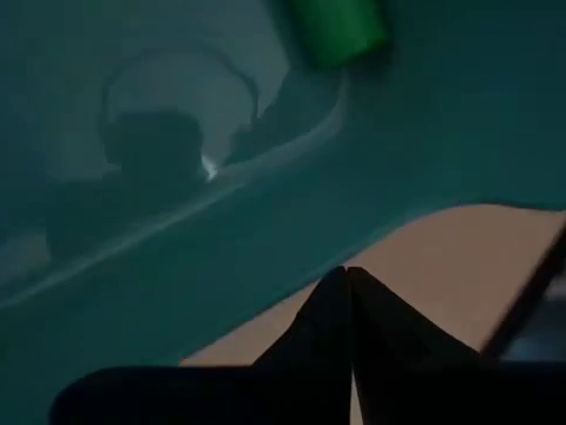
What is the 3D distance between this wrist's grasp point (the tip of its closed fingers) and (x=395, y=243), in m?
0.09

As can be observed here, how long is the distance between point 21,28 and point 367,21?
120mm

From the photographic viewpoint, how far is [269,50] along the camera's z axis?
0.516 feet

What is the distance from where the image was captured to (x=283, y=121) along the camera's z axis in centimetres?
16.6

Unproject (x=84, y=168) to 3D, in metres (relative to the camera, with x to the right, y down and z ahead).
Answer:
(-0.074, -0.017, 0.148)

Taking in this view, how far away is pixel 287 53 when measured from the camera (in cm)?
16.0

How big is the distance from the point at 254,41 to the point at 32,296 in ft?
0.43

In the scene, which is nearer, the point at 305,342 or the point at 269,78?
the point at 305,342

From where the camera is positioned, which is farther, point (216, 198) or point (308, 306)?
point (216, 198)

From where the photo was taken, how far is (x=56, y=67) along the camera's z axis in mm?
139

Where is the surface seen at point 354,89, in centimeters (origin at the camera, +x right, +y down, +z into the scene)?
(3.2, -5.5, 16.9)

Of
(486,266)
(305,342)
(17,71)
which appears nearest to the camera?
(305,342)

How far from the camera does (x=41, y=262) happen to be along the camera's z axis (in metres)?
0.15

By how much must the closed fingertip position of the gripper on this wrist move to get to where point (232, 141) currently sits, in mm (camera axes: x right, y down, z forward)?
(-39, -50, 54)

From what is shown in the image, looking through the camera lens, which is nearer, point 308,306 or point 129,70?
point 308,306

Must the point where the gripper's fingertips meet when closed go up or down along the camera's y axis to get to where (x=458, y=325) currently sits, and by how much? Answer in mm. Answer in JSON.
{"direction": "down", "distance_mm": 46}

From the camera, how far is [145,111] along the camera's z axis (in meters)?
0.15

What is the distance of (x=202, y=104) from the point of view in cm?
15.5

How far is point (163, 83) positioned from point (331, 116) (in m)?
0.07

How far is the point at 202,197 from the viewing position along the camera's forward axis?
16.3cm

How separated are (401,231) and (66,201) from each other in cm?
14.9

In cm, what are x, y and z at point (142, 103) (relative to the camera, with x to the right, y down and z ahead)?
(-5.3, -4.1, 14.9)

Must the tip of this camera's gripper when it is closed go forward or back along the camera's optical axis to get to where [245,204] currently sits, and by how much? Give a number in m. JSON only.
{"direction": "forward", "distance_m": 0.056}

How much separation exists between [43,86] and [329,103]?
10.9 centimetres

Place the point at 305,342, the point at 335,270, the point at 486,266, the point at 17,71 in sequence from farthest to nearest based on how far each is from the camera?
the point at 486,266 → the point at 17,71 → the point at 335,270 → the point at 305,342

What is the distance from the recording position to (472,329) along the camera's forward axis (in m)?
0.22
